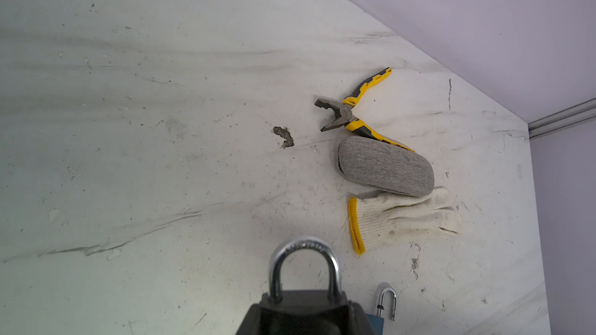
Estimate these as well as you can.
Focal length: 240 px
Tapping the white glove on its left edge sends it which way, toward the centre or away from the centre of the image? Answer: away from the centre
Suppose a robot drags the white glove a little to the left. Relative to the image, is that away from the centre or toward the centre? Answer: toward the centre
